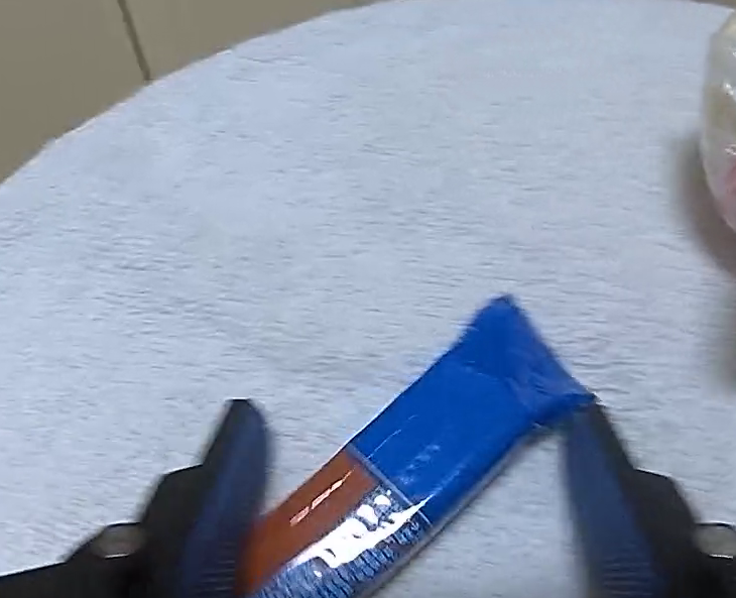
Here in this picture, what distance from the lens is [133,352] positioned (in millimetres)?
142

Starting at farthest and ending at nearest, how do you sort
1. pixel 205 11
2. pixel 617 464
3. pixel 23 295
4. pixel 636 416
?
1. pixel 205 11
2. pixel 23 295
3. pixel 636 416
4. pixel 617 464

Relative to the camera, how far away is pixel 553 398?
11.6cm

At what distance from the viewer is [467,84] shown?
0.611 ft

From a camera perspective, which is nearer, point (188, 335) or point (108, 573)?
point (108, 573)

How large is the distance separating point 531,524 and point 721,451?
1.74 inches

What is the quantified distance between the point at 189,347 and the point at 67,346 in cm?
3.3

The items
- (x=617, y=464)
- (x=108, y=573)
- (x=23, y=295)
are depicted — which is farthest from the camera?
(x=23, y=295)

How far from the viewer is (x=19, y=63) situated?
0.680 metres

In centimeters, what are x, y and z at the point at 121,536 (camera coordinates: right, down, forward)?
(-3.5, 3.3, 8.1)

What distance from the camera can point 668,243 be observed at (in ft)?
0.485

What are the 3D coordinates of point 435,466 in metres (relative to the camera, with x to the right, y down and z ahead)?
(0.012, 0.030, 0.112)

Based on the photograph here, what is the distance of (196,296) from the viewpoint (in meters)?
0.149

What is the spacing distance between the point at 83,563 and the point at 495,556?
2.88 inches

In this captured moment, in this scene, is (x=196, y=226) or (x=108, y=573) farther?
(x=196, y=226)

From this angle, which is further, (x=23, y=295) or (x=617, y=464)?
(x=23, y=295)

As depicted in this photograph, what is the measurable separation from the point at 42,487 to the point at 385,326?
0.085m

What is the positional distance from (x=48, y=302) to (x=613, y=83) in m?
0.176

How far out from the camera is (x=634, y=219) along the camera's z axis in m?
0.153

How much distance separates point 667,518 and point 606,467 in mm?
16

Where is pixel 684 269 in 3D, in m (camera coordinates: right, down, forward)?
(0.077, -0.006, 0.143)

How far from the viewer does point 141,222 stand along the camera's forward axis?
16.3 centimetres

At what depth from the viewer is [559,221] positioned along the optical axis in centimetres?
15.4
